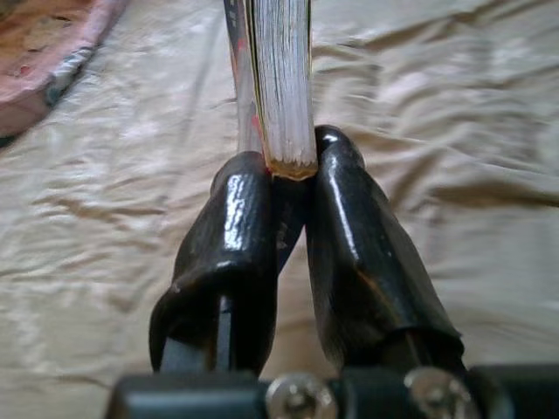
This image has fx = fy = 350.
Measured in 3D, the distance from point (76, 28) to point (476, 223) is 1.08 metres.
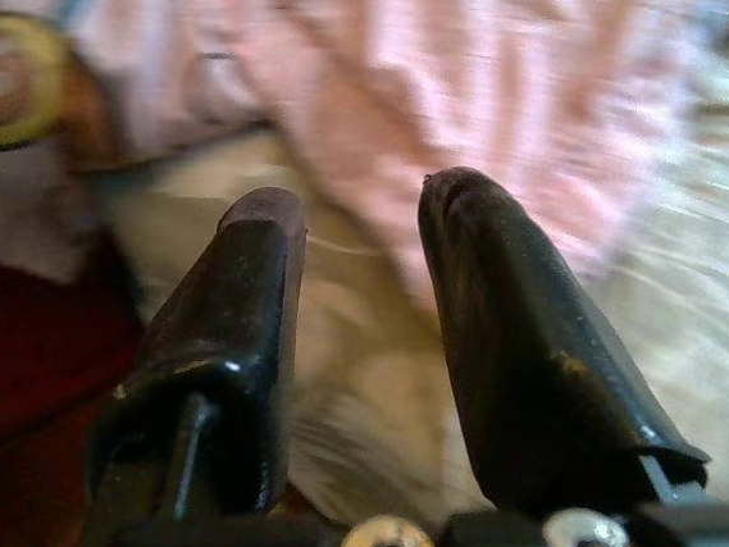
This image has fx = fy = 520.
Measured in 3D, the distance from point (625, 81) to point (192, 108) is 0.26 metres.
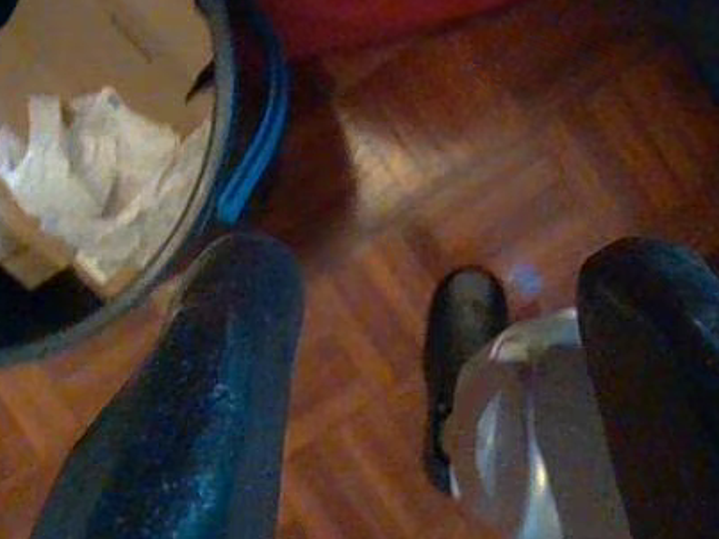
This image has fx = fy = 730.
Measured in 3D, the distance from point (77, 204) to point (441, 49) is 0.32 metres.
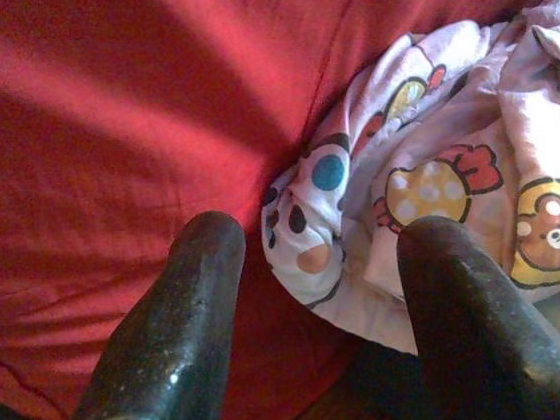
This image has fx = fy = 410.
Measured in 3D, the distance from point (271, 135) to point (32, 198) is 0.15 metres.
